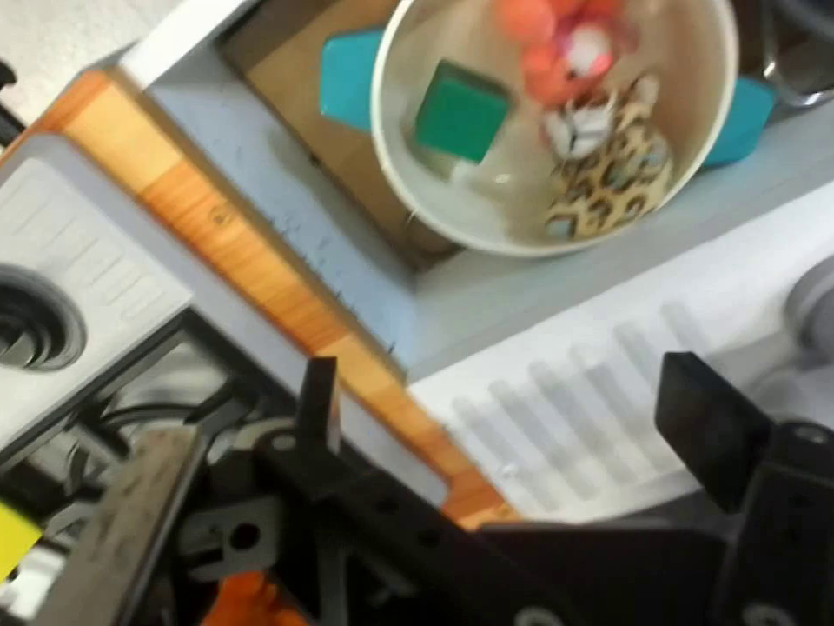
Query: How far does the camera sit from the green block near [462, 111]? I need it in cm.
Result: Depth: 25.7 cm.
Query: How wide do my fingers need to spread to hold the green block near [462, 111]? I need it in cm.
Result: Best guess: 3.3 cm.
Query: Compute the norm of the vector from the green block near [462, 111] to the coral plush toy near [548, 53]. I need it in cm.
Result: They're about 3.9 cm apart.
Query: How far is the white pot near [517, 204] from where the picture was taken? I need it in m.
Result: 0.269 m or so.
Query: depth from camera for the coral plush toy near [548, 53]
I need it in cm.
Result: The camera is 24.4 cm from the coral plush toy near [548, 53].
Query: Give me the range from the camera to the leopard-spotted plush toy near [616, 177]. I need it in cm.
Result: About 24.3 cm.
